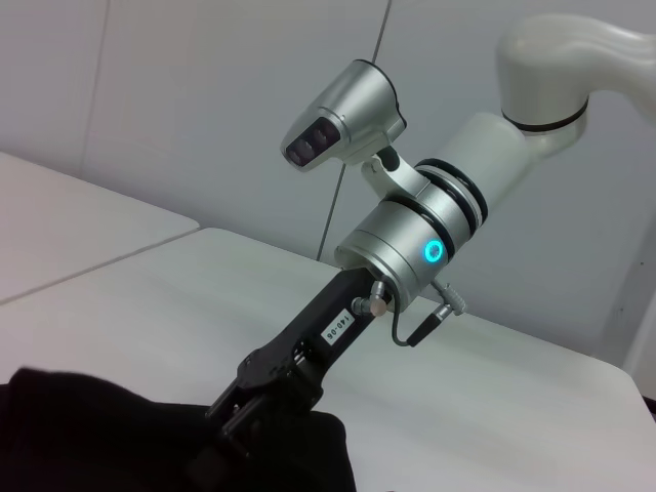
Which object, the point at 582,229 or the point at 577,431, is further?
the point at 582,229

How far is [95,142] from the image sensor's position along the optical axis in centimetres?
92.5

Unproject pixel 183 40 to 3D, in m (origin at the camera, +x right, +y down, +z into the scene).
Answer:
(-0.187, -0.286, 0.857)

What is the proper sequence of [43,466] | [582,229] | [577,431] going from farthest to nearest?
[582,229] > [577,431] > [43,466]

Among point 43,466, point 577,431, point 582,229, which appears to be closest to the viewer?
point 43,466

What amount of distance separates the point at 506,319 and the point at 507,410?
0.939ft

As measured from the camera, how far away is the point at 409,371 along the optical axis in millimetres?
603

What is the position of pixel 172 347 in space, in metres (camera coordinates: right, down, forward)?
(-0.123, 0.082, 0.520)

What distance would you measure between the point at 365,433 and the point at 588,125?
51.4 cm

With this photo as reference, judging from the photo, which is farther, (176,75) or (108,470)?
(176,75)

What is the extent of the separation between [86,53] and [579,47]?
2.357 feet

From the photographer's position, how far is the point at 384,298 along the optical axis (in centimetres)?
37.5

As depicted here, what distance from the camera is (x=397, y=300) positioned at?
380 mm

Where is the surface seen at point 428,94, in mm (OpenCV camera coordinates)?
(139, -200, 807)

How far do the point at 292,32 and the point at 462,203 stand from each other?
1.681ft

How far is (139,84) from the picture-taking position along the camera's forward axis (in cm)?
88.7

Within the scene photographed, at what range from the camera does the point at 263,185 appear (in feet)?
2.91

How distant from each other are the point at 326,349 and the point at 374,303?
3.9 cm

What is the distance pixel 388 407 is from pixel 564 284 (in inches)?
16.13

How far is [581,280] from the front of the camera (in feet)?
2.69

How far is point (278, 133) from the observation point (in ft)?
2.83

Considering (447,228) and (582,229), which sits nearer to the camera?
(447,228)

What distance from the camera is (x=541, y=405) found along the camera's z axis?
61.2 cm
